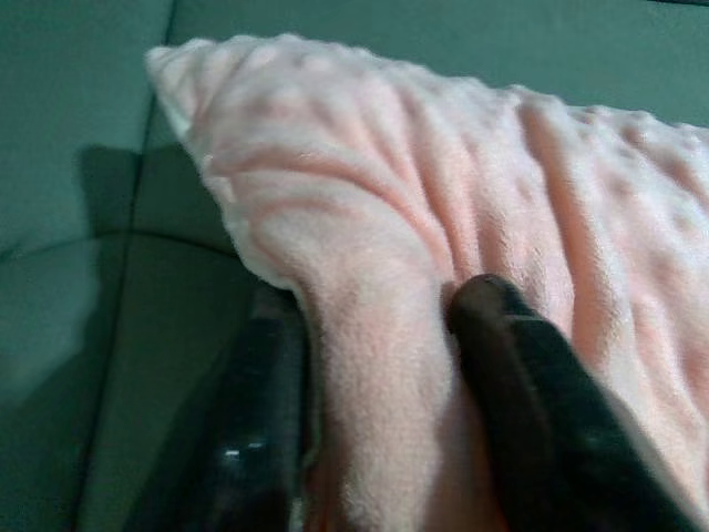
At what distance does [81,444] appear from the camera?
20.8 cm

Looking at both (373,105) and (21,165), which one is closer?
(373,105)

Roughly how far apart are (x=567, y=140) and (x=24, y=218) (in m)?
0.259

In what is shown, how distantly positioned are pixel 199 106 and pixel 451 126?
77mm

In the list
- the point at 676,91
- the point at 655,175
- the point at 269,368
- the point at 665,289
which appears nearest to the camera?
the point at 269,368

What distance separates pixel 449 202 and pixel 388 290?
0.166 ft

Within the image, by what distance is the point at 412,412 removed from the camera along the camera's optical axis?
67 mm

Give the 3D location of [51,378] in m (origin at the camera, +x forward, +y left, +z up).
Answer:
(0.211, 0.146, -0.054)

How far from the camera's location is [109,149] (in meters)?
0.256

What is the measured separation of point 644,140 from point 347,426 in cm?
16.8

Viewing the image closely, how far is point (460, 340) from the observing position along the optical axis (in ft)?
0.274

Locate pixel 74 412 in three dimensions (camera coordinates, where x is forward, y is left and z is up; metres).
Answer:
(0.211, 0.135, -0.071)

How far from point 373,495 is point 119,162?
0.256m

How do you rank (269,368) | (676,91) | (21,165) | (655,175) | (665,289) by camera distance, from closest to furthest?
(269,368) → (665,289) → (655,175) → (21,165) → (676,91)

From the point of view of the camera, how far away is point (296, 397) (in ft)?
0.200

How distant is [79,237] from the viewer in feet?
0.783

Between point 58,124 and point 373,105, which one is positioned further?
point 58,124

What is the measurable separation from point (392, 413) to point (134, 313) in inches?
7.99

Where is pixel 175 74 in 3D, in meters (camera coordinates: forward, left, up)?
(0.151, 0.062, 0.063)

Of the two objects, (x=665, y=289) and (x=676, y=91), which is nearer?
(x=665, y=289)

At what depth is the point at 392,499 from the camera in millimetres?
60

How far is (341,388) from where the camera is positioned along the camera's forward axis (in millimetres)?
67

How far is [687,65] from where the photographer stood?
352 mm
